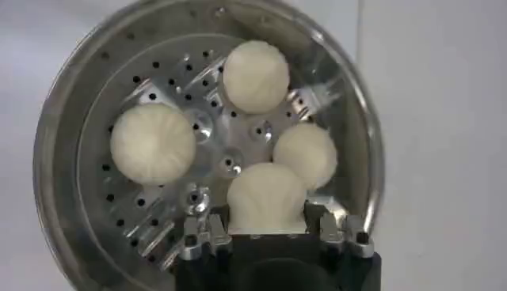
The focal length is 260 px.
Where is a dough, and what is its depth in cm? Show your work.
Location: (256, 69)
Endpoints: (252, 112), (261, 41)
Apparent size = sqrt((261 - 252)^2 + (112 - 41)^2) = 72 px
Actual size: about 7.3 cm
Depth = focal length * actual size / apparent size = 260 * 7.3 / 72 = 26.4 cm
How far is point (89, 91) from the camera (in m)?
0.223
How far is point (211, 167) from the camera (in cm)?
27.1
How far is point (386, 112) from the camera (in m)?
0.440
